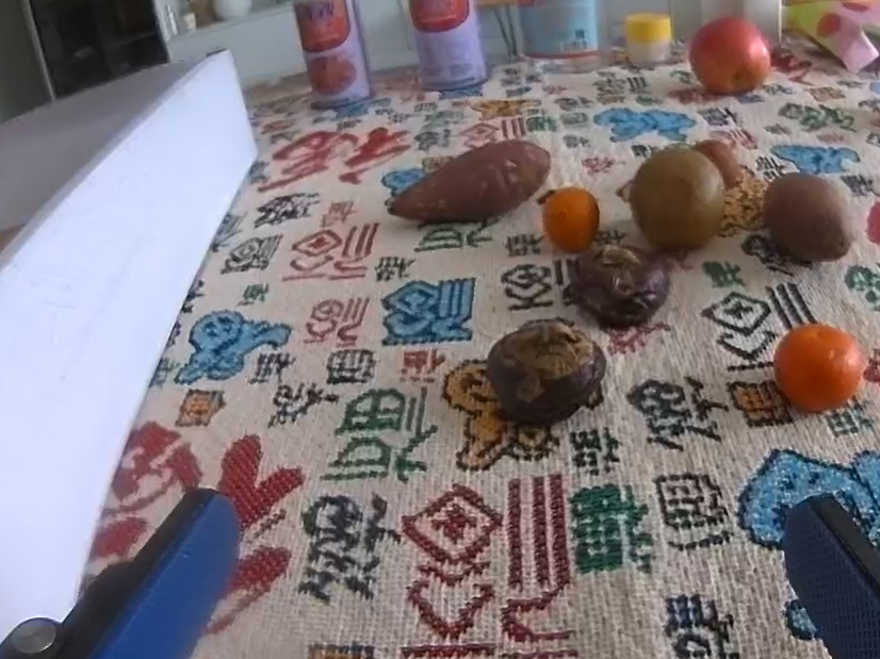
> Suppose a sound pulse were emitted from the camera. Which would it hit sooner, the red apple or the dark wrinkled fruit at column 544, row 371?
the dark wrinkled fruit
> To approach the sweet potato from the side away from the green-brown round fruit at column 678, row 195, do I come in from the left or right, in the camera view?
left
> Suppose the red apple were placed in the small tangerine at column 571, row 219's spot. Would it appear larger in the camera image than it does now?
yes
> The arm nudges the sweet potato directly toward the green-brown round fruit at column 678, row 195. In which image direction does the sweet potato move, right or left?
right
